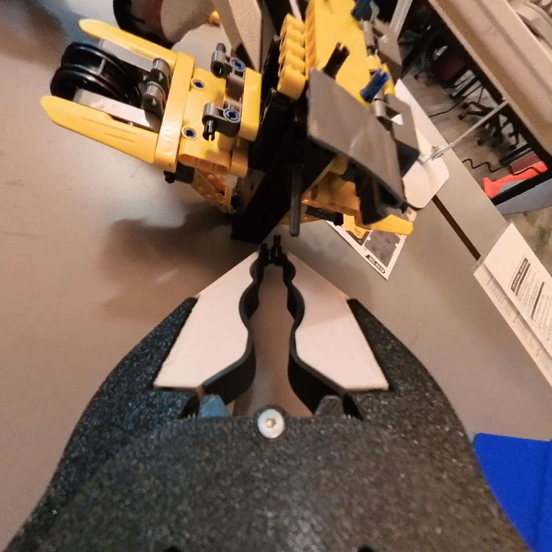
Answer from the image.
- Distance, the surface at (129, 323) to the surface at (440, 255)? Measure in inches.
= 13.2
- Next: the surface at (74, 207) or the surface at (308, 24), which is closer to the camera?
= surface at (308, 24)
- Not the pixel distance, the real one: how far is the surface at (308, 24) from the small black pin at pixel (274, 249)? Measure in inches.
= 3.9
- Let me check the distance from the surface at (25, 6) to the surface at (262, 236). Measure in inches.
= 9.6
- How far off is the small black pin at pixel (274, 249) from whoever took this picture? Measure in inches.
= 5.8
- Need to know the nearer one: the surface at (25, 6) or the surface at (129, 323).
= surface at (129, 323)
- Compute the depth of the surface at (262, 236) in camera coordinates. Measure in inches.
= 6.6
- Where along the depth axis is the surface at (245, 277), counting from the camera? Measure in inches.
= 4.2
